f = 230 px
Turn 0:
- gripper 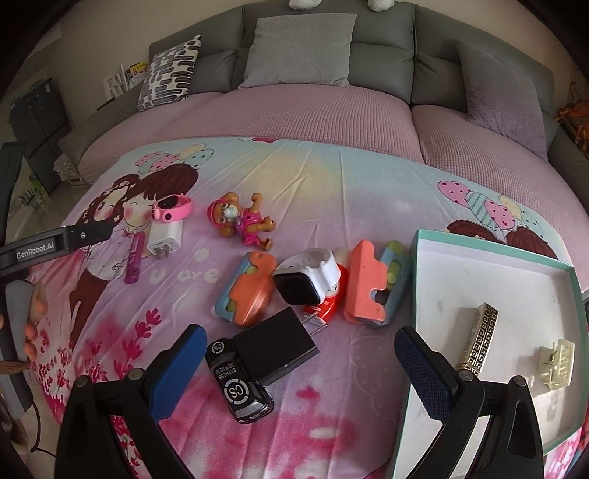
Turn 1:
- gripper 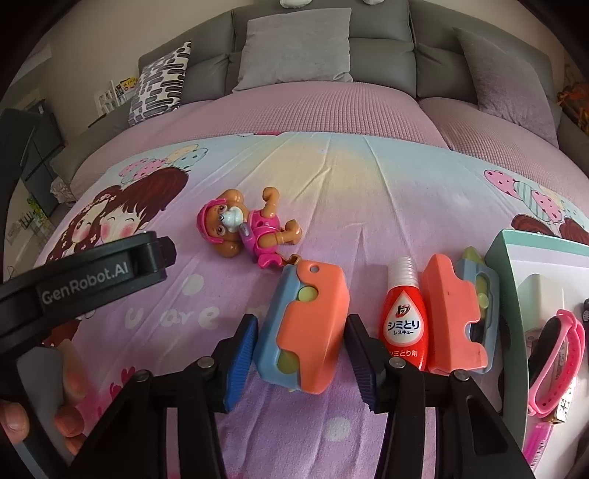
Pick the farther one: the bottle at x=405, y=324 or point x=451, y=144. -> point x=451, y=144
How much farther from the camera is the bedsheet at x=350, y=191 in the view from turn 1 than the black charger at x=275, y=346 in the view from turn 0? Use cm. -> 3.9 cm
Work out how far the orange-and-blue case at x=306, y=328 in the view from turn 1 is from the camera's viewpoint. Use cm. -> ~9.9 cm
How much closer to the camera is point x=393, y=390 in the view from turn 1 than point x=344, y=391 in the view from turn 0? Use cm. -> 8.7 cm
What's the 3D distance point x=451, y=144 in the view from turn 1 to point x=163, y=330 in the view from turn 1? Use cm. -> ~50.2 cm
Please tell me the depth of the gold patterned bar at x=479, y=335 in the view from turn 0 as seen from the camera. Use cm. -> ~13.9 cm
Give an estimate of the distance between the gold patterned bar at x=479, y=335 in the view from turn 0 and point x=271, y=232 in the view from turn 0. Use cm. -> ~22.8 cm
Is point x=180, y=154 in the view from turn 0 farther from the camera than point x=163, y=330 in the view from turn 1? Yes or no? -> yes
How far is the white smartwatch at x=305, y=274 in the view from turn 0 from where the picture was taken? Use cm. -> ~15.6 cm
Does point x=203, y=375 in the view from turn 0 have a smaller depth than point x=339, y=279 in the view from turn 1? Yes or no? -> no
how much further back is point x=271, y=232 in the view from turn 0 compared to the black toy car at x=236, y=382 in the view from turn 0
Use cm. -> ~10.5 cm
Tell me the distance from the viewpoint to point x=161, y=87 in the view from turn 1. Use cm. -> ~64.0 cm
